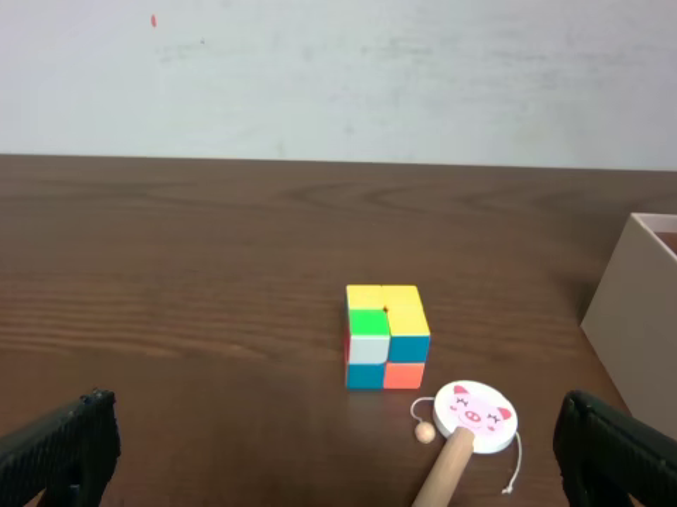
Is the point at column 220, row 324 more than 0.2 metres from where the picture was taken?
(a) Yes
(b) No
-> (a)
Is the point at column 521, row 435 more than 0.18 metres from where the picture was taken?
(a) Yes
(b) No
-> (a)
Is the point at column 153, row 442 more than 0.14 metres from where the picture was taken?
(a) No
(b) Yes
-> (b)
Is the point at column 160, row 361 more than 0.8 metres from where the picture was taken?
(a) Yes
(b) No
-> (b)
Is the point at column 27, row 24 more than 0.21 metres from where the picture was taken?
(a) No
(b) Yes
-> (b)
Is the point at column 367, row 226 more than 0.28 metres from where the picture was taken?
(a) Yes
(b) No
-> (a)
